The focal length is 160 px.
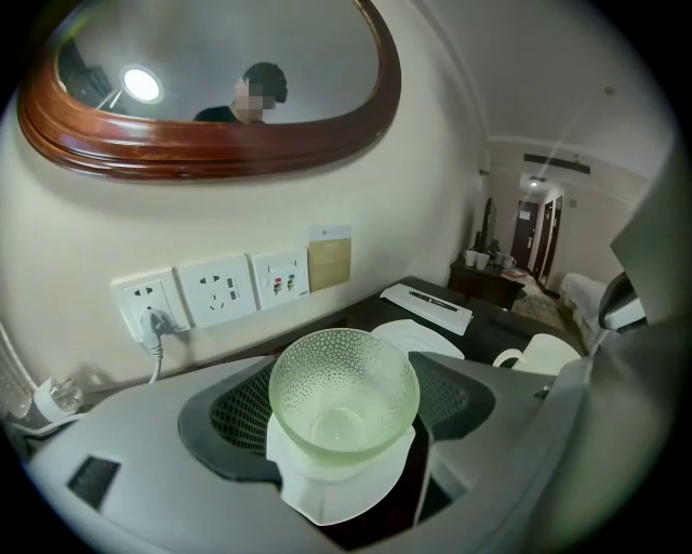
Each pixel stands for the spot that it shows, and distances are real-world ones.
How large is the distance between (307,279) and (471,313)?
379mm

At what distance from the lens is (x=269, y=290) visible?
237 millimetres

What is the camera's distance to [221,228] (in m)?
0.176

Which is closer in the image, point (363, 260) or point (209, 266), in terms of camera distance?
point (209, 266)

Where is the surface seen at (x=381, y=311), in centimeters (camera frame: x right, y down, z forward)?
(8.5, 8.1, 34.6)

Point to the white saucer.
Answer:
(335, 493)

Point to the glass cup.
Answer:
[344,393]

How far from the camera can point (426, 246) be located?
1.997ft

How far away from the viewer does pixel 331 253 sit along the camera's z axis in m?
0.306

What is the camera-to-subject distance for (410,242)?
506 millimetres

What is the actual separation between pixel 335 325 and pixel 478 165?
220.5 cm

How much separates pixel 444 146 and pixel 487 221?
2.351ft

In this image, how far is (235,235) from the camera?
0.190 metres

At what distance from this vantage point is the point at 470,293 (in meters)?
0.941

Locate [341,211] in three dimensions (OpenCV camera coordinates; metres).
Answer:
(-0.002, -0.118, 0.295)

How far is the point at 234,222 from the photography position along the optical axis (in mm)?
185

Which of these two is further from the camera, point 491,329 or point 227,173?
point 491,329

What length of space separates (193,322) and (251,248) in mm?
131

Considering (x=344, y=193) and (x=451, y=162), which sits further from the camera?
(x=451, y=162)
